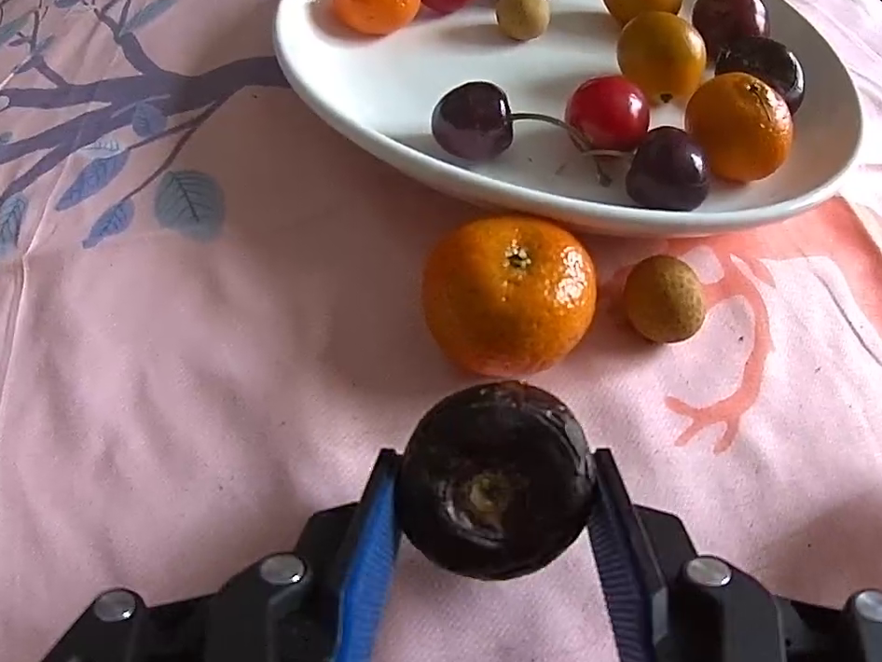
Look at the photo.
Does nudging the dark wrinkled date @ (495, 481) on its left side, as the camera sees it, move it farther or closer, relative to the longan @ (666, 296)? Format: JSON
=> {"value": "closer"}
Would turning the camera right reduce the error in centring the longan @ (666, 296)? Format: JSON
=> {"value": "yes"}
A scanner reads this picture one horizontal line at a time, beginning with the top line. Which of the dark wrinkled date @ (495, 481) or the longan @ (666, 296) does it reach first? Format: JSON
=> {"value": "the longan"}
